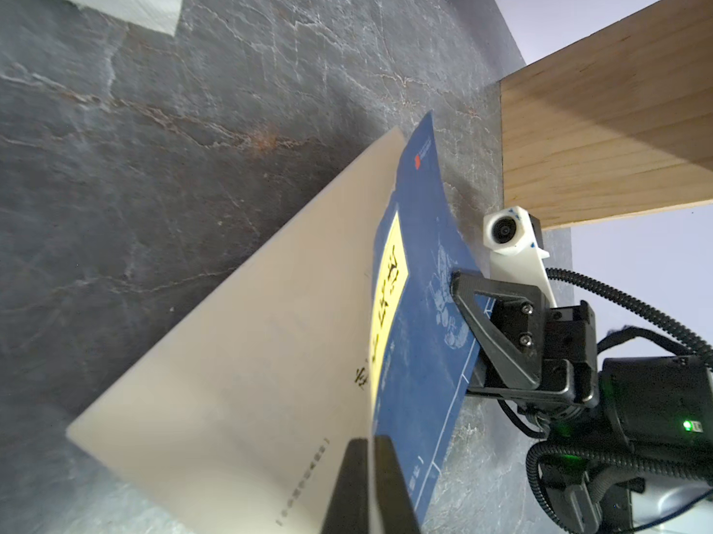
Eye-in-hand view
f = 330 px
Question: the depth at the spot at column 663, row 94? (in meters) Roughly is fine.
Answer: 0.30 meters

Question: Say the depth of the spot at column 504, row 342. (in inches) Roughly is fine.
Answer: 8 inches

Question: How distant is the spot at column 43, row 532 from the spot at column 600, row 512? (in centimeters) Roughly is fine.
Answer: 33 centimeters

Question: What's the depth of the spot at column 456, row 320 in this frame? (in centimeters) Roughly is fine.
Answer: 18 centimeters

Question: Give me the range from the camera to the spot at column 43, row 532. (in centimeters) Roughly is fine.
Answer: 10 centimeters

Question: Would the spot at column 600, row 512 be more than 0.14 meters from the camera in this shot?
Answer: yes

